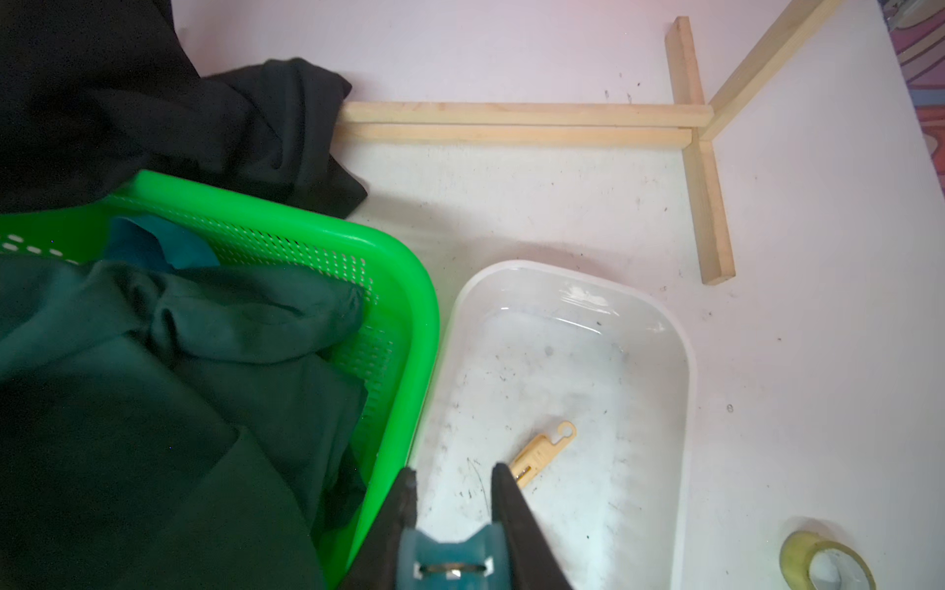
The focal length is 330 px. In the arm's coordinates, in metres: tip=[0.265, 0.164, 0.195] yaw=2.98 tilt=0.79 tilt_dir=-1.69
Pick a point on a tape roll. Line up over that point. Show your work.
Tape roll: at (823, 562)
Going straight down, the gripper lands at: (469, 437)
Offset right in the image: about 0.244 m
Offset up in the image: about -0.072 m
Image right, in the arm's axes = (cos(yaw), sin(yaw)) = (cos(2.98), sin(2.98)) = (-0.987, 0.161)
Image up, in the arm's axes = (-sin(yaw), cos(yaw)) = (-0.161, -0.987)
Move = offset right * image right + offset up * image up = 0.244 * (-0.987, 0.161) + (-0.072) * (-0.161, -0.987) = (-0.229, 0.110) m
Target = tip + move = (0.265, 0.164) + (-0.229, 0.110) = (0.036, 0.274) m
Length of the move = sqrt((-0.229)^2 + 0.110^2) = 0.254 m
Lined up to begin with (within 0.02 m)? 0.254 >= 0.02, so no
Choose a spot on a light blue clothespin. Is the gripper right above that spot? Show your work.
Light blue clothespin: at (450, 557)
Going straight down, the gripper lands at: (469, 437)
Offset right in the image: about -0.001 m
Offset up in the image: about -0.008 m
Image right, in the arm's axes = (cos(yaw), sin(yaw)) = (cos(2.98), sin(2.98)) = (-0.987, 0.161)
Image up, in the arm's axes = (-sin(yaw), cos(yaw)) = (-0.161, -0.987)
Move = offset right * image right + offset up * image up = -0.001 * (-0.987, 0.161) + (-0.008) * (-0.161, -0.987) = (0.002, 0.008) m
Target = tip + move = (0.265, 0.164) + (0.002, 0.008) = (0.267, 0.172) m
Length of the move = sqrt(0.002^2 + 0.008^2) = 0.008 m
Lined up (within 0.02 m)? 0.008 < 0.02, so yes
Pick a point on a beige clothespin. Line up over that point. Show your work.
Beige clothespin: at (541, 451)
Going straight down, the gripper lands at: (469, 437)
Offset right in the image: about 0.056 m
Offset up in the image: about -0.008 m
Image right, in the arm's axes = (cos(yaw), sin(yaw)) = (cos(2.98), sin(2.98)) = (-0.987, 0.161)
Image up, in the arm's axes = (-sin(yaw), cos(yaw)) = (-0.161, -0.987)
Move = offset right * image right + offset up * image up = 0.056 * (-0.987, 0.161) + (-0.008) * (-0.161, -0.987) = (-0.054, 0.017) m
Target = tip + move = (0.265, 0.164) + (-0.054, 0.017) = (0.211, 0.181) m
Length of the move = sqrt((-0.054)^2 + 0.017^2) = 0.057 m
Lined up to begin with (within 0.02 m)? 0.057 >= 0.02, so no
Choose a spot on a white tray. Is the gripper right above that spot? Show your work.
White tray: at (679, 346)
Going straight down, the gripper lands at: (469, 437)
Offset right in the image: about 0.147 m
Offset up in the image: about 0.059 m
Image right, in the arm's axes = (cos(yaw), sin(yaw)) = (cos(2.98), sin(2.98)) = (-0.987, 0.161)
Image up, in the arm's axes = (-sin(yaw), cos(yaw)) = (-0.161, -0.987)
Move = offset right * image right + offset up * image up = 0.147 * (-0.987, 0.161) + 0.059 * (-0.161, -0.987) = (-0.155, -0.035) m
Target = tip + move = (0.265, 0.164) + (-0.155, -0.035) = (0.110, 0.129) m
Length of the move = sqrt((-0.155)^2 + (-0.035)^2) = 0.159 m
Lined up (within 0.02 m)? 0.159 >= 0.02, so no
